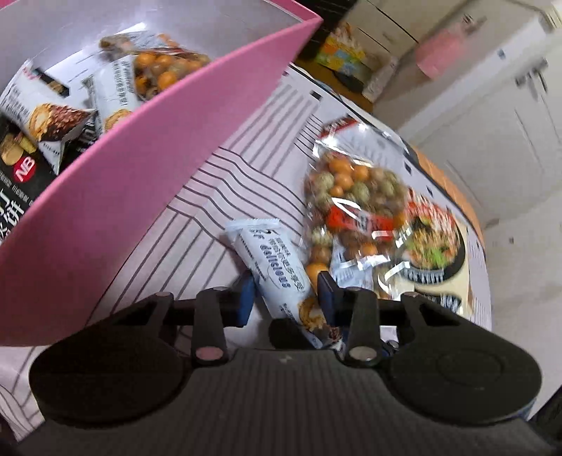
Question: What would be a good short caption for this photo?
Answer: Gripper reaching for a packaged snack

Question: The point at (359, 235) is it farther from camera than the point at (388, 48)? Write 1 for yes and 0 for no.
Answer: 0

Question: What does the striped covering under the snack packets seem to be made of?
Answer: It seems to be made of woven fabric.

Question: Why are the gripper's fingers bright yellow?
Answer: They aren't yellow; they're black.

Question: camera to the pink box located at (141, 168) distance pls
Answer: 7.7 centimeters

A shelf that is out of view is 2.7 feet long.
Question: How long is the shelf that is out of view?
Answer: The shelf is 2.7 feet long.

